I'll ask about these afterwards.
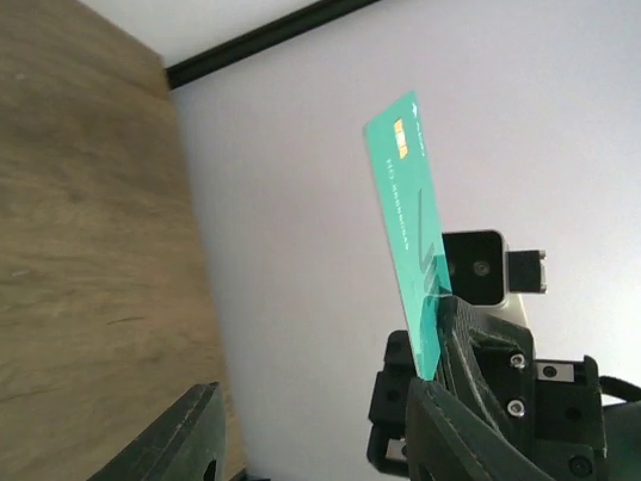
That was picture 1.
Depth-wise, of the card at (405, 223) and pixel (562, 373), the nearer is the card at (405, 223).
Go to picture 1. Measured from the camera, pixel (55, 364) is 45.7 cm away.
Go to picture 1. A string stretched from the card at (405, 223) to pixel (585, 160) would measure 65.5 cm.
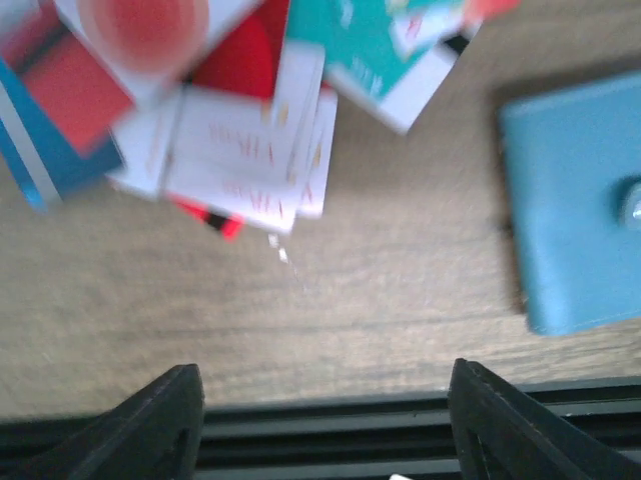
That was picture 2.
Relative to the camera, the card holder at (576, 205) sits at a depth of 16.6 cm.
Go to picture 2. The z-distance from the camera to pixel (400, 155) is 18.2 cm.
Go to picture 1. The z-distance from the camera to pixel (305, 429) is 76.0 cm.
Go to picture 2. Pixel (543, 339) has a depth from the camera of 20.1 cm.
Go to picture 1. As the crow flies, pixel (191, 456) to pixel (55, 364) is 46.0 cm.
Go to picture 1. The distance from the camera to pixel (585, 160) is 67.3 cm.
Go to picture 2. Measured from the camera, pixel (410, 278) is 19.7 cm away.
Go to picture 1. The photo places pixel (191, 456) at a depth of 7.6 cm.
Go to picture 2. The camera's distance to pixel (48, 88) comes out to 17.3 cm.
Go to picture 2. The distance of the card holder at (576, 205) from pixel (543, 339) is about 7.5 cm.
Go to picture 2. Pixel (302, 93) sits 17.3 cm from the camera.
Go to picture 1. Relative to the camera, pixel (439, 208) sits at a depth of 72.7 cm.
